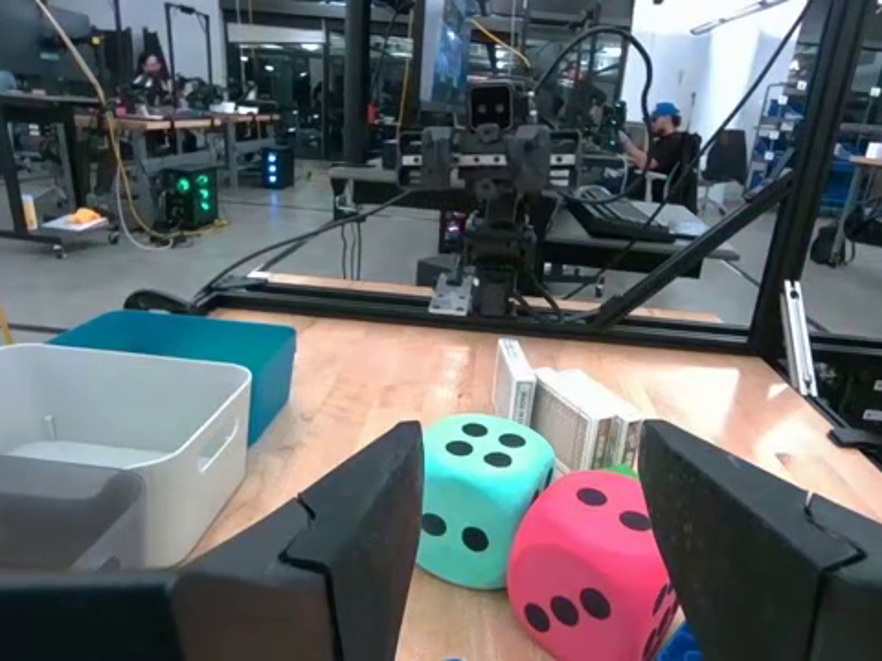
<question>Does pushing the gripper 14 cm ahead make its fingertips overshoot the white bin at pixel 144,414?</question>
<answer>Nope</answer>
<question>Is the claw currently positioned left of the red die at pixel 592,599?</question>
<answer>Yep</answer>
<question>Please indicate whether the robot's gripper is to the left or right of the white bin at pixel 144,414 in the image.</question>
<answer>right</answer>
<question>Along the gripper's pointing axis, does a displacement of 19 cm leave the fingertips short of the plane level with the red die at pixel 592,599?</question>
<answer>Nope</answer>
<question>Ignoring left and right, is the white bin at pixel 144,414 up or down from the red die at pixel 592,599 in the picture?</question>
<answer>up</answer>
